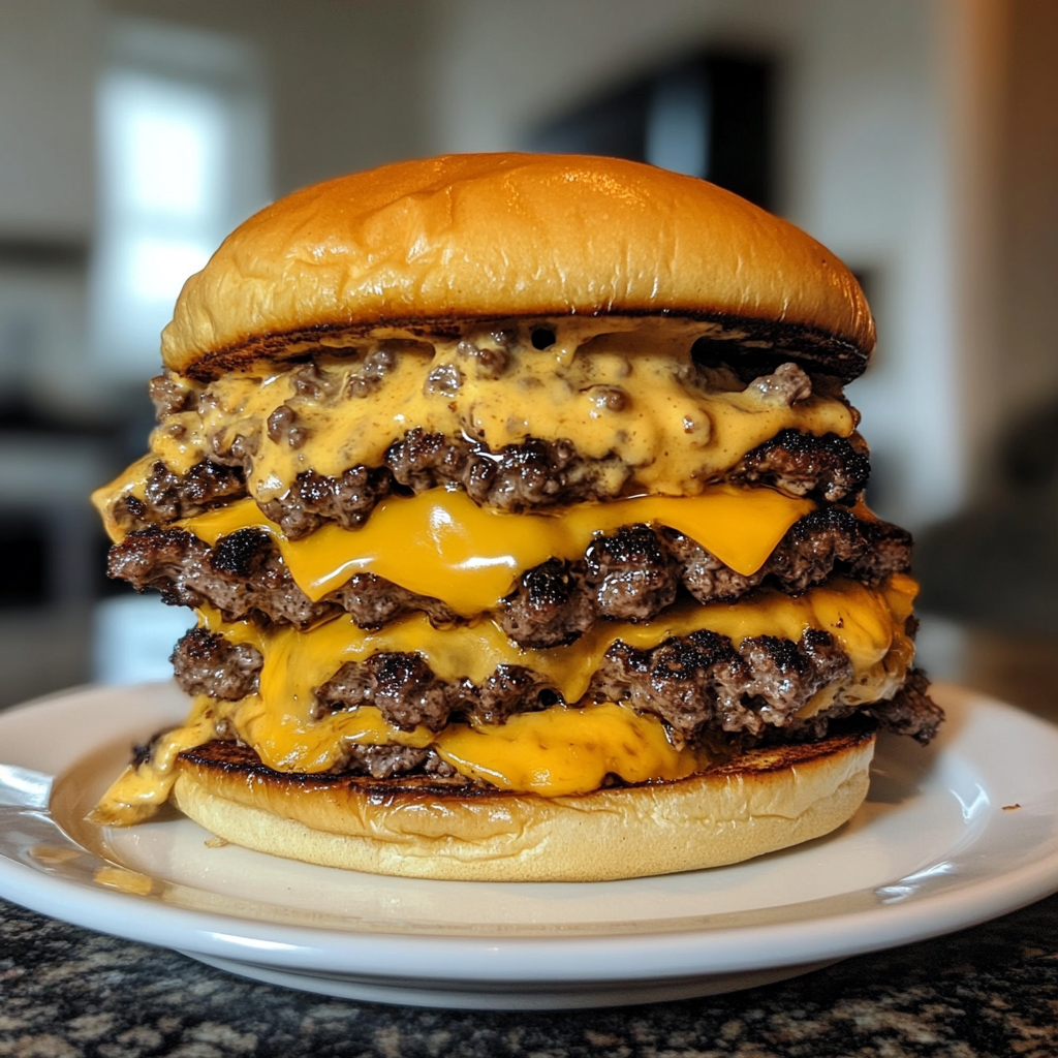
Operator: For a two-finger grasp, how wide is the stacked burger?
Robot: 12.8cm.
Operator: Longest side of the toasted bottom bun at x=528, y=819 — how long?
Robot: 10.2cm.
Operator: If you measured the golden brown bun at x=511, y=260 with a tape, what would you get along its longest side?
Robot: 10.1cm.
